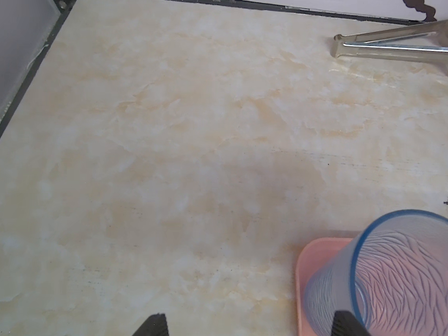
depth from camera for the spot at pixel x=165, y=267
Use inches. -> 10.5in
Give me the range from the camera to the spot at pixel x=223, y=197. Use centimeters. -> 29.6cm
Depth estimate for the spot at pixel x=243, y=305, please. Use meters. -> 0.248m
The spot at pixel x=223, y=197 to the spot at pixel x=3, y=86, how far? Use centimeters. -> 36.9cm
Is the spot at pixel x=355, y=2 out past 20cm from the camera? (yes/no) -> Yes
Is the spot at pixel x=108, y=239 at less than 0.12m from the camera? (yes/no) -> No
